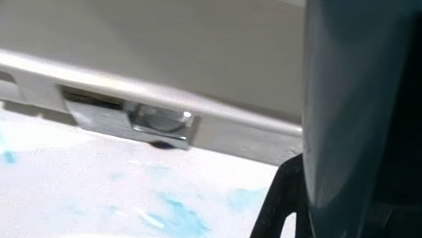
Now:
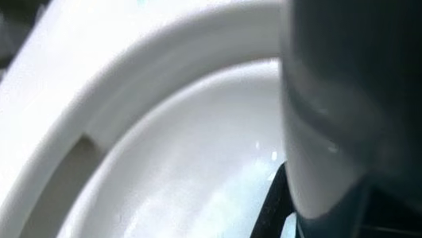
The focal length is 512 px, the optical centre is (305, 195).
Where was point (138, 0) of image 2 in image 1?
out of view
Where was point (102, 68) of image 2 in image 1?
out of view
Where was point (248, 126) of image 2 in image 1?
out of view
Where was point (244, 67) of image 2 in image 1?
out of view
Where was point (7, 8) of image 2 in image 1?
out of view
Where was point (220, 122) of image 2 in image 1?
out of view
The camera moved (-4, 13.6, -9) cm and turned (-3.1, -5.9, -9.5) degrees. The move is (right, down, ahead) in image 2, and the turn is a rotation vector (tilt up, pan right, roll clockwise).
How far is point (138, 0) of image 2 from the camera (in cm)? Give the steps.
Match in image 1: out of view, so can't triangulate
Depth by eye ≈ 33.0 cm
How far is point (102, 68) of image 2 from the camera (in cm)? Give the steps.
Match in image 1: out of view, so can't triangulate
Depth by eye ≈ 31.3 cm
